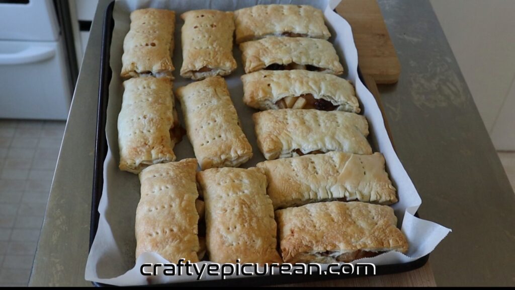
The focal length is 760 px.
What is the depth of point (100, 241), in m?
0.73
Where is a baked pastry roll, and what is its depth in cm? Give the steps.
Pixel: (328, 179)
Opposite edges: (266, 179), (389, 179)
Size in pixels = 389 - 266 = 123 px
True size: about 13.0 cm
Depth = focal length * true size / size in pixels = 760 * 13.0 / 123 = 80.3 cm
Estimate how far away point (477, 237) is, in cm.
80.3
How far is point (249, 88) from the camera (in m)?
0.89
